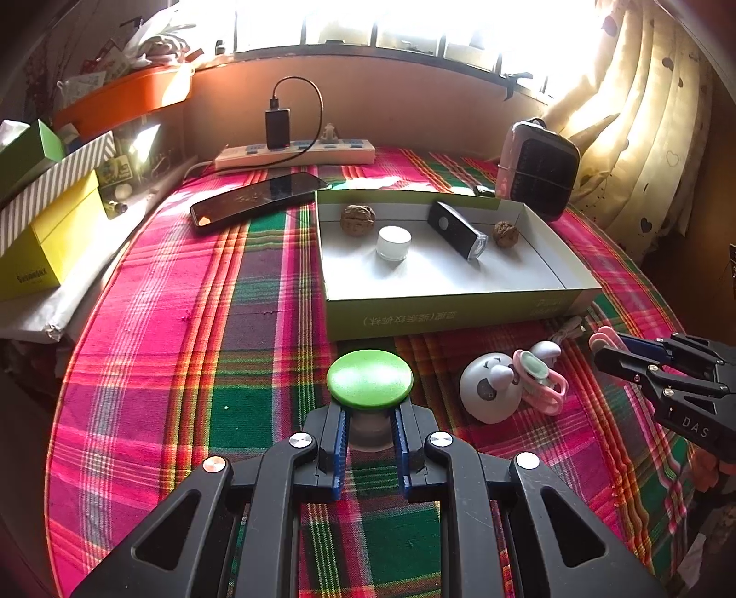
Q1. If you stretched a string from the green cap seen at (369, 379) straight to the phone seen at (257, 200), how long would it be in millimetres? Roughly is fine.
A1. 254mm

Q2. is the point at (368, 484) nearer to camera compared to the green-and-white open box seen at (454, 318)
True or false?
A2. true

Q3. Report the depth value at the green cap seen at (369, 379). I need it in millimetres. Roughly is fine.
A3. 104mm

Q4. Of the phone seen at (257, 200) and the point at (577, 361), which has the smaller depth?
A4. the point at (577, 361)

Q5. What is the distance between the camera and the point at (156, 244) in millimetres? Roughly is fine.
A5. 230mm

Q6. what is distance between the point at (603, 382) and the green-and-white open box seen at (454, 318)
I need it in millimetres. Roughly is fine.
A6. 147mm

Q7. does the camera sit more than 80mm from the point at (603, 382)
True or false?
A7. true

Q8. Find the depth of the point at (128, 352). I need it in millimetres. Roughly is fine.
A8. 148mm

